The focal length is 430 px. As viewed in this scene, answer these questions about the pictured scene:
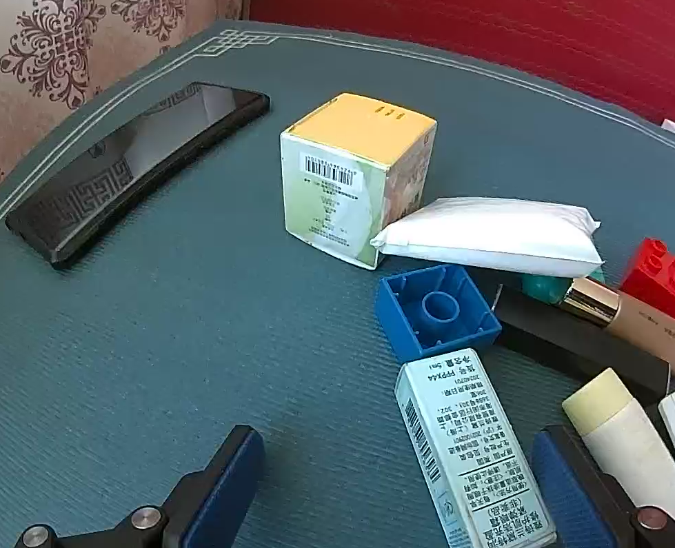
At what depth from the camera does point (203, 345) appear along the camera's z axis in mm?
146

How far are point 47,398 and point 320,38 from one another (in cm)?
40.0

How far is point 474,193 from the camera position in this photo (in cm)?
21.8

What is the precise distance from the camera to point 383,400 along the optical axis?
13.5 centimetres

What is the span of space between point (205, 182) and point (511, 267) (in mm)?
156

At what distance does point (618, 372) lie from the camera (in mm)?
128

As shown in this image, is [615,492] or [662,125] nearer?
[615,492]

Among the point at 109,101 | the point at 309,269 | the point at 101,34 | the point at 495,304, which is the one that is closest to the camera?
the point at 495,304

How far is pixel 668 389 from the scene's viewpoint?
124 millimetres

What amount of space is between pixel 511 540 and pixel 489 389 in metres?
0.045

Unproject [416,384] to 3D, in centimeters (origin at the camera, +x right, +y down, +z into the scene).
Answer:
(2.2, 3.1, 11.7)

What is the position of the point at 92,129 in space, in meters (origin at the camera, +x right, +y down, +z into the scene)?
(-0.179, -0.108, 0.260)

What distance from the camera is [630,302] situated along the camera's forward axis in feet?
0.463

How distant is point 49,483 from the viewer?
0.346 feet

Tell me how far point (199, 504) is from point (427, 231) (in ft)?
0.374

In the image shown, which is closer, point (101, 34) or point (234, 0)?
point (101, 34)

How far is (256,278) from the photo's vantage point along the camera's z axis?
0.169 meters

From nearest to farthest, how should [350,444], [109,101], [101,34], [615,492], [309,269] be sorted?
1. [615,492]
2. [350,444]
3. [309,269]
4. [109,101]
5. [101,34]

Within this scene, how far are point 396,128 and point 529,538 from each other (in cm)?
14.1

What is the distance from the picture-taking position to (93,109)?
0.929 ft

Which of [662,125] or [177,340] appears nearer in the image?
[177,340]

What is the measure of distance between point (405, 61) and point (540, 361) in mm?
316

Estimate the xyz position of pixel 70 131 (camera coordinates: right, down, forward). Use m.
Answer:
(-0.202, -0.111, 0.261)
